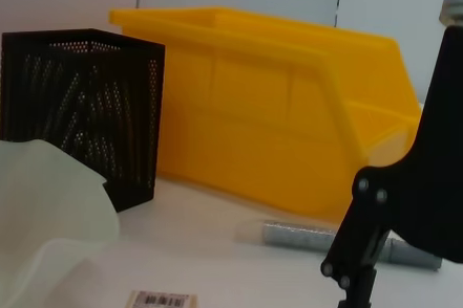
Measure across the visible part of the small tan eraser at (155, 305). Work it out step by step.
Real size ≈ 3.3 cm
Endpoints: (126, 305), (197, 305)
Size in pixels = 197 - 126 = 71 px
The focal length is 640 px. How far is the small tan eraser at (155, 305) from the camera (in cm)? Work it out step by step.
Distance from the camera = focal length × real size / size in pixels = 640 × 3.3 / 71 = 29.7 cm
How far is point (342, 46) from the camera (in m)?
0.55
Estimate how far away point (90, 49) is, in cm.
45.9
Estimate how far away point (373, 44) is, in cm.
53.6
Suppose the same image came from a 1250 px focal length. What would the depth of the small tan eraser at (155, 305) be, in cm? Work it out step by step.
Distance from the camera = focal length × real size / size in pixels = 1250 × 3.3 / 71 = 58.1 cm
